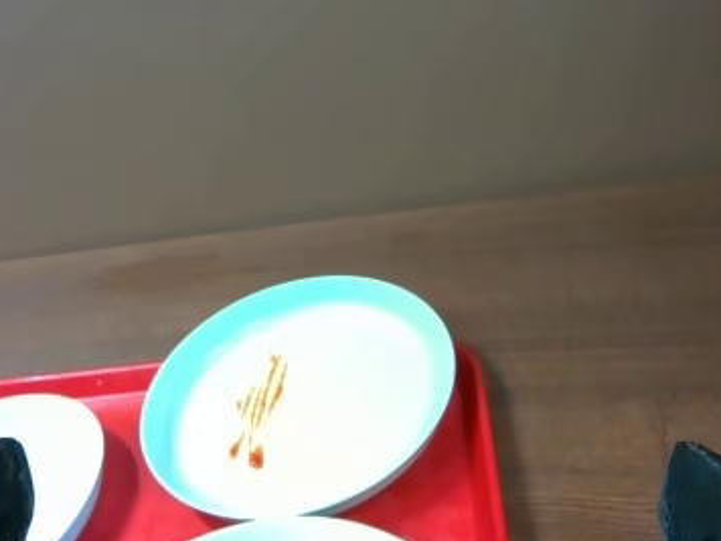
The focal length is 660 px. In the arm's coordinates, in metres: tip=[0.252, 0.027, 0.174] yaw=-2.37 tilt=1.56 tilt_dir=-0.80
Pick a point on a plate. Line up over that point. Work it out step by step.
Plate: pixel (300, 392)
Spot straight below the gripper: below the image
Gap right in the image: about -0.066 m
Gap up in the image: about 0.248 m
Image right, in the arm's axes = (cos(yaw), sin(yaw)) = (cos(-2.37), sin(-2.37)) = (-0.717, -0.697)
Image up, in the arm's axes = (-sin(yaw), cos(yaw)) = (0.697, -0.717)
Move = gap right * image right + gap up * image up = -0.066 * (-0.717, -0.697) + 0.248 * (0.697, -0.717) = (0.220, -0.132) m
New position = tip + move = (0.252, 0.027) + (0.220, -0.132) = (0.472, -0.105) m
Length of the move = sqrt(0.220^2 + (-0.132)^2) = 0.257 m
Already lined up (within 0.02 m)? 0.257 >= 0.02, so no
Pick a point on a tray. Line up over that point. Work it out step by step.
Tray: pixel (436, 507)
Spot straight below the gripper: below the image
Gap right in the image: about 0.005 m
Gap up in the image: about 0.156 m
Image right, in the arm's axes = (cos(yaw), sin(yaw)) = (cos(-2.37), sin(-2.37)) = (-0.717, -0.697)
Image up, in the arm's axes = (-sin(yaw), cos(yaw)) = (0.697, -0.717)
Move = gap right * image right + gap up * image up = 0.005 * (-0.717, -0.697) + 0.156 * (0.697, -0.717) = (0.105, -0.115) m
New position = tip + move = (0.252, 0.027) + (0.105, -0.115) = (0.357, -0.088) m
Length of the move = sqrt(0.105^2 + (-0.115)^2) = 0.156 m
Already lined up (within 0.02 m)? 0.156 >= 0.02, so no
